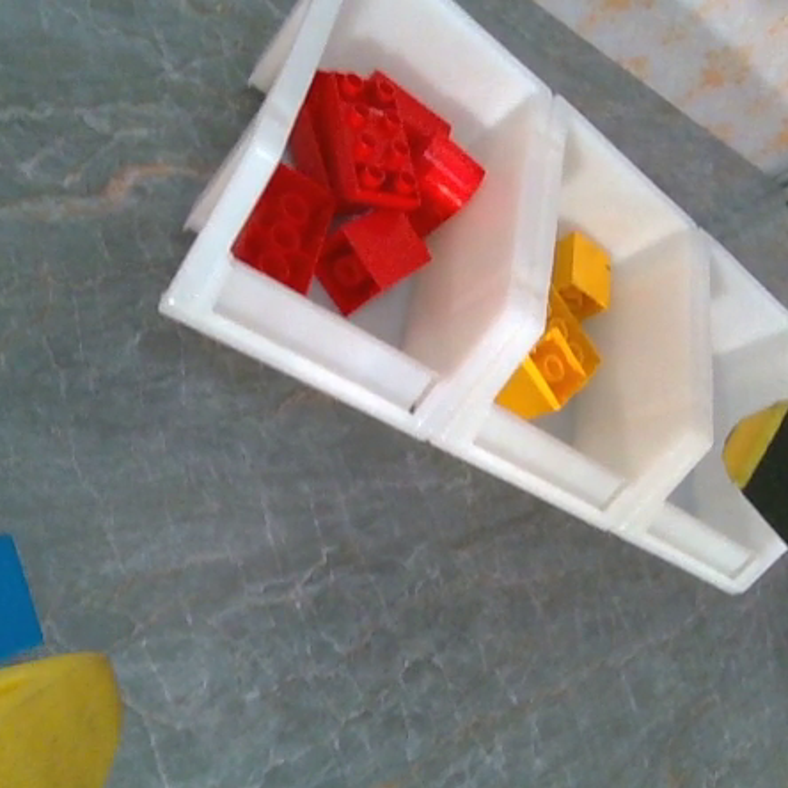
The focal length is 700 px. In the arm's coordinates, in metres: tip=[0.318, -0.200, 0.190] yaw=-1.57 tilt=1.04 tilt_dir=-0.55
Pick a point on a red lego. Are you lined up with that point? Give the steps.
Red lego: at (377, 249)
Going straight down, the gripper lands at: (88, 696)
Error right in the image: about 0.075 m
Error up in the image: about 0.181 m
Image right, in the arm's axes = (cos(yaw), sin(yaw)) = (cos(-1.57), sin(-1.57)) = (0.001, -1.000)
Image up, in the arm's axes = (-sin(yaw), cos(yaw)) = (1.000, 0.001)
Move = error right * image right + error up * image up = 0.075 * (0.001, -1.000) + 0.181 * (1.000, 0.001) = (0.181, -0.075) m
New position = tip + move = (0.318, -0.200) + (0.181, -0.075) = (0.499, -0.275) m
Distance to move = sqrt(0.181^2 + (-0.075)^2) = 0.196 m
Lined up (within 0.02 m)? 0.196 >= 0.02, so no
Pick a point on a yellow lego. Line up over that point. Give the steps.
Yellow lego: at (583, 265)
Going straight down, the gripper lands at: (88, 696)
Error right in the image: about 0.212 m
Error up in the image: about 0.232 m
Image right, in the arm's axes = (cos(yaw), sin(yaw)) = (cos(-1.57), sin(-1.57)) = (0.001, -1.000)
Image up, in the arm's axes = (-sin(yaw), cos(yaw)) = (1.000, 0.001)
Move = error right * image right + error up * image up = 0.212 * (0.001, -1.000) + 0.232 * (1.000, 0.001) = (0.232, -0.212) m
New position = tip + move = (0.318, -0.200) + (0.232, -0.212) = (0.550, -0.412) m
Distance to move = sqrt(0.232^2 + (-0.212)^2) = 0.314 m
Lined up before moving (within 0.02 m)? 0.314 >= 0.02, so no
